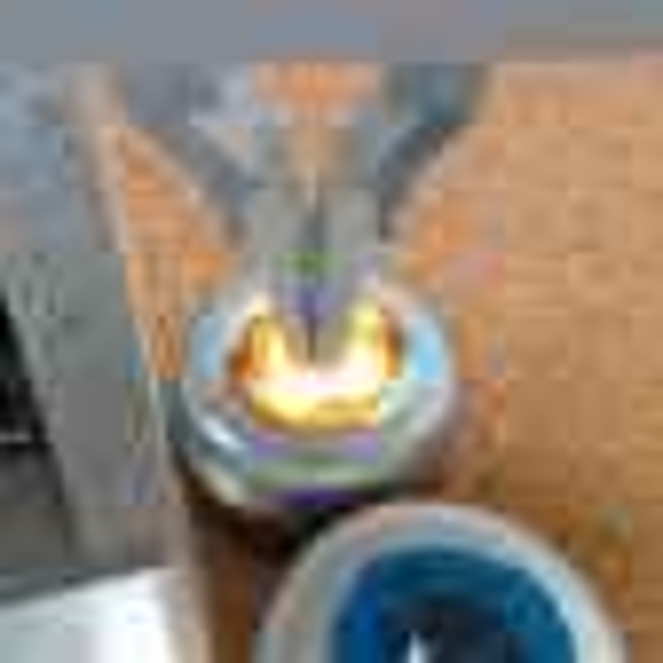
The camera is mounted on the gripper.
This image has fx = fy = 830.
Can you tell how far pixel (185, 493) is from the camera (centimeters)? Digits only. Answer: 20.4
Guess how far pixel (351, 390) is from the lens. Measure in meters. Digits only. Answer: 0.178
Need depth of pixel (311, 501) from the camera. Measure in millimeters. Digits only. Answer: 174
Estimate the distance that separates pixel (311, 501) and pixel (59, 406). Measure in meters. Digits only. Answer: 0.990
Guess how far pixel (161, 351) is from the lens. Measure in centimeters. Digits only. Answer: 23.8
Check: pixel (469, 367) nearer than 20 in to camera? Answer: yes
